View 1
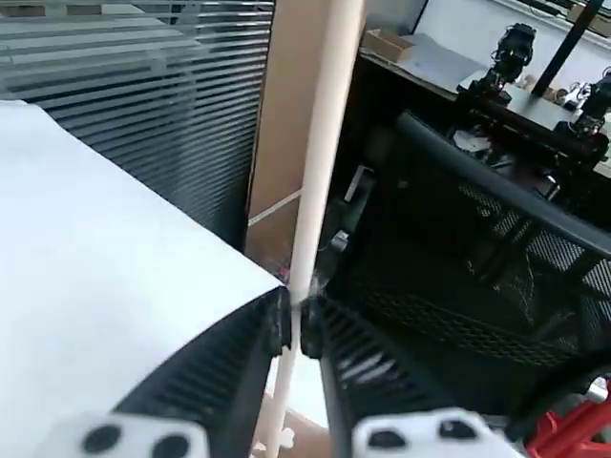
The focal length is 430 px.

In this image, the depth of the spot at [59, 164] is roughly 55.8 centimeters.
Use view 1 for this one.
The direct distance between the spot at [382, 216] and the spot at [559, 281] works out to 23.3 centimeters.
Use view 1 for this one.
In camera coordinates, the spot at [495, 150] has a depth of 126.7 centimeters.
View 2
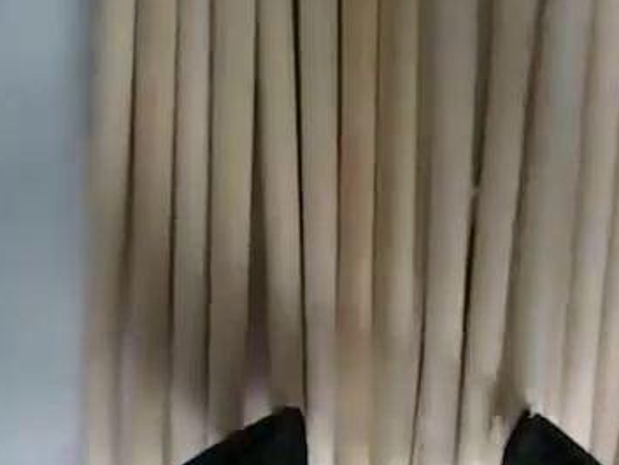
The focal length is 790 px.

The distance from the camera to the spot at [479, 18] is 12.1 centimeters.
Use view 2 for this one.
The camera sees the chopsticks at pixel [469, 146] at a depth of 12.3 centimeters.
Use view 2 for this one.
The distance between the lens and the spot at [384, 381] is 13.1 centimeters.
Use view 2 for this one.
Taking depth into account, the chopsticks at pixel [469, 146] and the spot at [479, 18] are 1.9 centimeters apart.
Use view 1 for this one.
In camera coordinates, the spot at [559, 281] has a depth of 51.6 centimeters.
